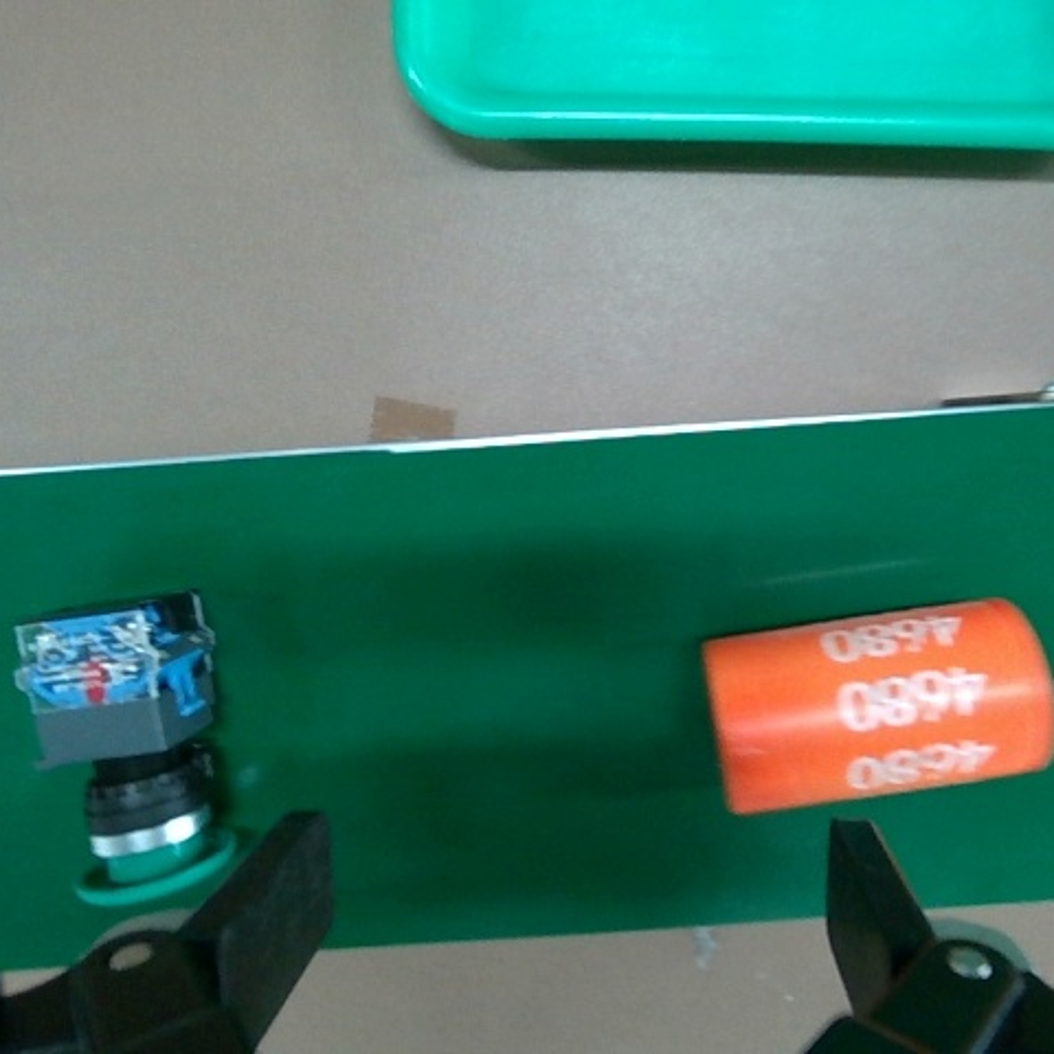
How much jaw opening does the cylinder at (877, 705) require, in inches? about 1.8 inches
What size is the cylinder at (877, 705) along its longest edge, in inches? about 3.4 inches
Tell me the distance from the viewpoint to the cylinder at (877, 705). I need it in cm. about 21.1 centimeters
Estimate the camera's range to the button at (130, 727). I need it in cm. about 21.9 centimeters
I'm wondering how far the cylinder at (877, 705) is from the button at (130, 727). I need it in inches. about 7.5 inches
